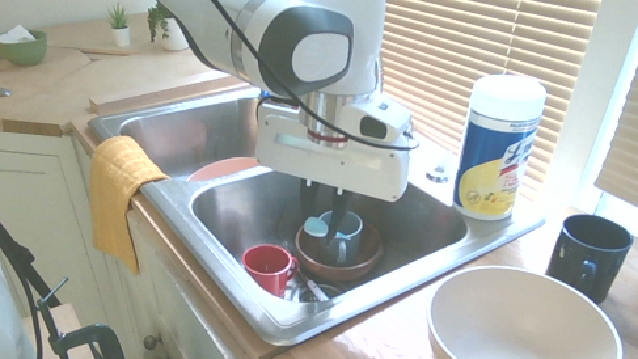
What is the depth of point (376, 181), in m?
0.613
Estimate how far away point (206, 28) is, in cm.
52.4
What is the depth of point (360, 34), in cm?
52.2
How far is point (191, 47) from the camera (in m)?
0.563
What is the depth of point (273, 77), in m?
0.481
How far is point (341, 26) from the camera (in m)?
0.486
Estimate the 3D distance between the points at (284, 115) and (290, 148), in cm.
4.1
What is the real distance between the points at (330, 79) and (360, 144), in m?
0.102
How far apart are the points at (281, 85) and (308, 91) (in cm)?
3.1
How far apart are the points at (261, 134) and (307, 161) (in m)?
0.069
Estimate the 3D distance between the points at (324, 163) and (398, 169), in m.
0.095
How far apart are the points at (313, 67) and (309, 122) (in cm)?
10.2
